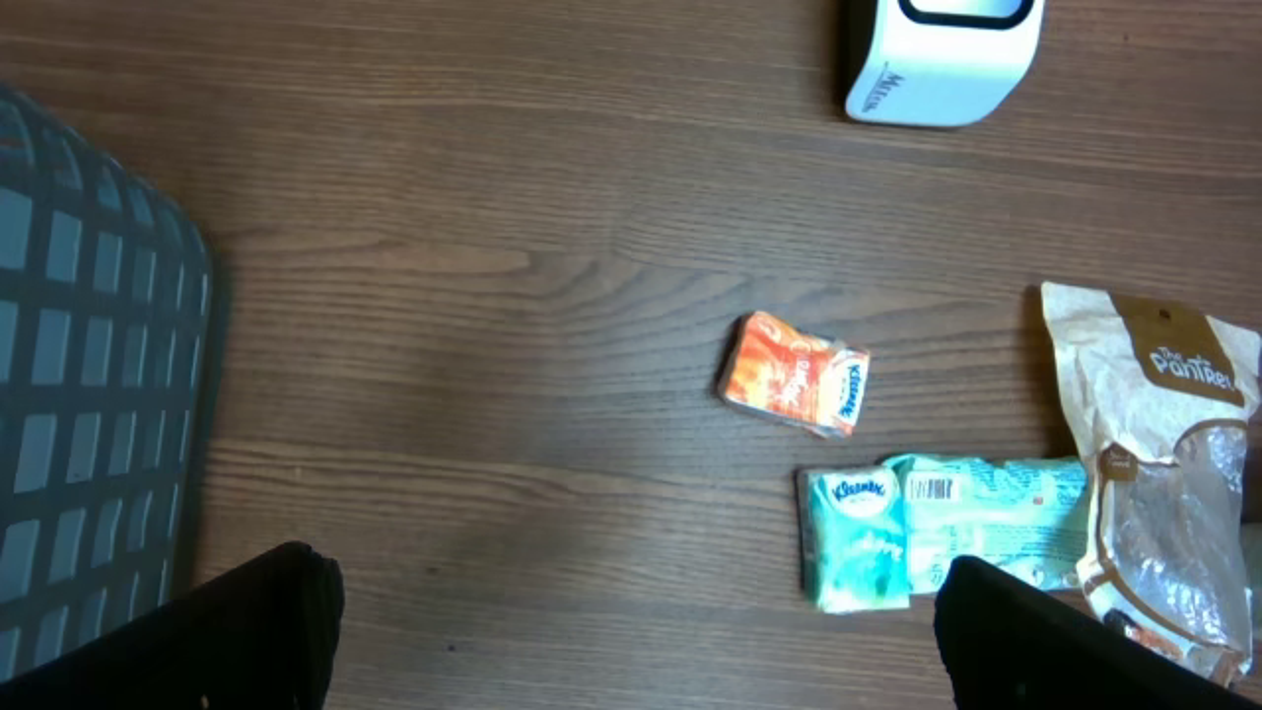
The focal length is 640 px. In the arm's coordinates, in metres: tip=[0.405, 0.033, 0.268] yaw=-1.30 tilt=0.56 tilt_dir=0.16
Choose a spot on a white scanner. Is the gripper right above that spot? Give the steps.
White scanner: at (943, 66)
Where the gripper would land: (598, 464)
Error right in the picture ≈ 0.180 m
Error up in the picture ≈ 0.215 m
Picture right, in the arm's axes = (cos(yaw), sin(yaw)) = (cos(-1.30), sin(-1.30)) = (0.267, -0.964)
Picture up, in the arm's axes = (-sin(yaw), cos(yaw)) = (0.964, 0.267)
Move = error right × picture right + error up × picture up = 0.180 × (0.267, -0.964) + 0.215 × (0.964, 0.267) = (0.255, -0.116) m
Target = tip + move = (0.405, 0.033) + (0.255, -0.116) = (0.660, -0.083) m
Length of the move = √(0.255² + (-0.116)²) = 0.280 m
Lined up (within 0.02 m)? 0.280 ≥ 0.02, so no
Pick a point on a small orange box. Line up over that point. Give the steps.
Small orange box: at (795, 377)
Where the gripper would land: (598, 464)
Error right in the picture ≈ 0.105 m
Error up in the picture ≈ 0.049 m
Picture right, in the arm's axes = (cos(yaw), sin(yaw)) = (cos(-1.30), sin(-1.30)) = (0.267, -0.964)
Picture up, in the arm's axes = (-sin(yaw), cos(yaw)) = (0.964, 0.267)
Move = error right × picture right + error up × picture up = 0.105 × (0.267, -0.964) + 0.049 × (0.964, 0.267) = (0.075, -0.088) m
Target = tip + move = (0.405, 0.033) + (0.075, -0.088) = (0.480, -0.055) m
Length of the move = √(0.075² + (-0.088)²) = 0.116 m
Lined up before moving (within 0.02 m)? 0.116 ≥ 0.02, so no
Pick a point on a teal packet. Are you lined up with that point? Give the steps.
Teal packet: at (848, 499)
Where the gripper would land: (598, 464)
Error right in the picture ≈ 0.134 m
Error up in the picture ≈ -0.018 m
Picture right, in the arm's axes = (cos(yaw), sin(yaw)) = (cos(-1.30), sin(-1.30)) = (0.267, -0.964)
Picture up, in the arm's axes = (-sin(yaw), cos(yaw)) = (0.964, 0.267)
Move = error right × picture right + error up × picture up = 0.134 × (0.267, -0.964) + (-0.018) × (0.964, 0.267) = (0.018, -0.134) m
Target = tip + move = (0.405, 0.033) + (0.018, -0.134) = (0.423, -0.101) m
Length of the move = √(0.018² + (-0.134)²) = 0.135 m
Lined up (within 0.02 m)? 0.135 ≥ 0.02, so no
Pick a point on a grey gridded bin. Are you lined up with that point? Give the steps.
Grey gridded bin: at (103, 249)
Where the gripper would land: (598, 464)
Error right in the picture ≈ -0.191 m
Error up in the picture ≈ 0.087 m
Picture right, in the arm's axes = (cos(yaw), sin(yaw)) = (cos(-1.30), sin(-1.30)) = (0.267, -0.964)
Picture up, in the arm's axes = (-sin(yaw), cos(yaw)) = (0.964, 0.267)
Move = error right × picture right + error up × picture up = -0.191 × (0.267, -0.964) + 0.087 × (0.964, 0.267) = (0.033, 0.207) m
Target = tip + move = (0.405, 0.033) + (0.033, 0.207) = (0.438, 0.240) m
Length of the move = √(0.033² + 0.207²) = 0.210 m
Lined up (within 0.02 m)? 0.210 ≥ 0.02, so no
